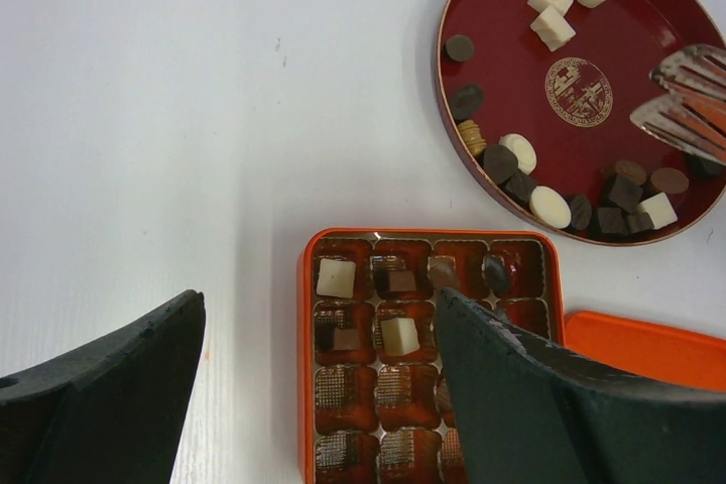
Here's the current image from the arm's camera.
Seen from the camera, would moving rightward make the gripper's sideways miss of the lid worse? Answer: no
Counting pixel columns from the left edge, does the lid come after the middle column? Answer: yes
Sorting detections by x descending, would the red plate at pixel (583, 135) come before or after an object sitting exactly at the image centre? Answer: before
